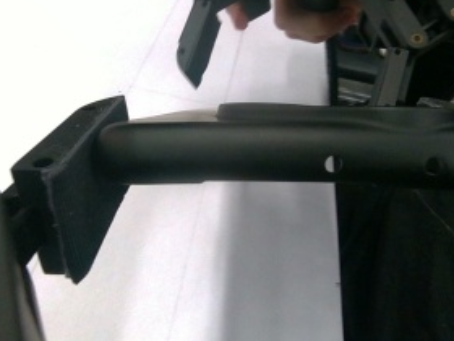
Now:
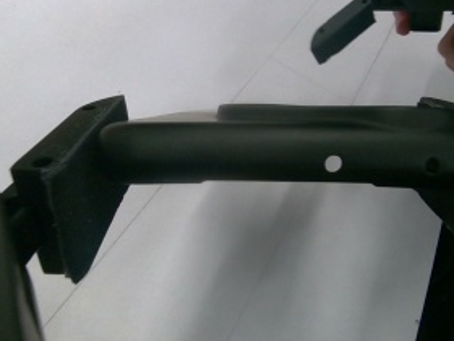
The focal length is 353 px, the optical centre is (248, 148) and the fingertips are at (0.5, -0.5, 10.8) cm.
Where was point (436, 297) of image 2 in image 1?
[348, 259]
